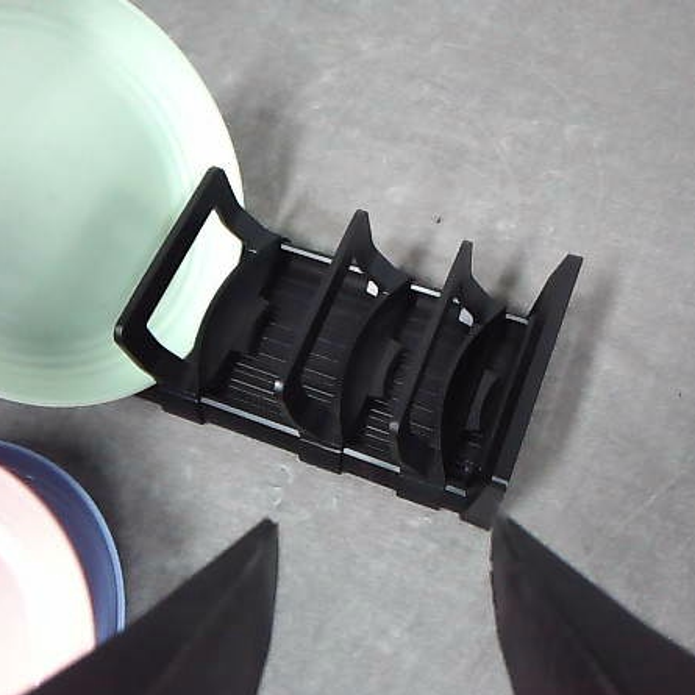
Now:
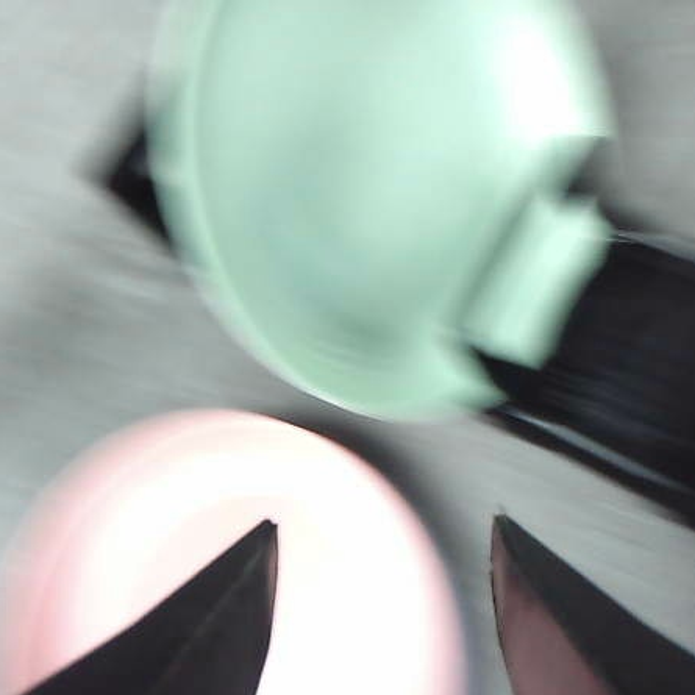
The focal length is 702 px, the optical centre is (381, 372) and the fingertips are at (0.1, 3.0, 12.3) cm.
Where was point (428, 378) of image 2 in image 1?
[113, 371]
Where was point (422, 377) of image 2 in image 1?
[107, 370]
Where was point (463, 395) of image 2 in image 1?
[143, 383]
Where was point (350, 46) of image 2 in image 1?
[14, 101]
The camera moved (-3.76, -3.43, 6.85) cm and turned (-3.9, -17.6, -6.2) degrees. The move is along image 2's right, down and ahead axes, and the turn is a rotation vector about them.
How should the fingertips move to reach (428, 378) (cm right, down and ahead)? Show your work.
In image 1: (113, 371)
Lens distortion: small
Without the rotation = (113, 371) rotated by (3.9, 17.6, 6.2) degrees = (344, 309)
Parallax in x = 344 − 428 = -84 px
Pixels from centre = 344 − 381 = -37 px
Depth = (focal length × move right − pixels from centre × move ahead) / parallax = (702 × (-3.76) − (-37) × 6.85) / (-84) = (-2639.52 − (-253.45)) / (-84) = -2386.07 / (-84) = 28.4 cm
Right of the camera = (x − centre x) × depth / focal length = (428 − 381) × 28.4 / 702 = 1.9 cm
Down from the camera = (y − centre y) × depth / focal length = (378 − 372) × 28.4 / 702 = 0.2 cm
Offset = (right, down, depth) − fingertips = (1.9, 0.2, 28.4) − (0.1, 3.0, 12.3) = (1.8, -2.8, 16.1) cm
If I closed now, would that point be between the fingertips? no
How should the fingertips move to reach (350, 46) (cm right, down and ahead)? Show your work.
In image 1: (14, 101)
Lens distortion: small
Without the rotation = (14, 101) rotated by (3.9, 17.6, 6.2) degrees = (281, 49)
Parallax in x = 281 − 350 = -69 px
Pixels from centre = 281 − 381 = -100 px
Depth = (focal length × move right − pixels from centre × move ahead) / parallax = (702 × (-3.76) − (-100) × 6.85) / (-69) = (-2639.52 − (-685)) / (-69) = -1954.52 / (-69) = 28.3 cm
Right of the camera = (x − centre x) × depth / focal length = (350 − 381) × 28.3 / 702 = -1.2 cm
Down from the camera = (y − centre y) × depth / focal length = (46 − 372) × 28.3 / 702 = -13.1 cm
Offset = (right, down, depth) − fingertips = (-1.2, -13.1, 28.3) − (0.1, 3.0, 12.3) = (-1.3, -16.1, 16.0) cm
If I closed now, would that point be between the fingertips? no
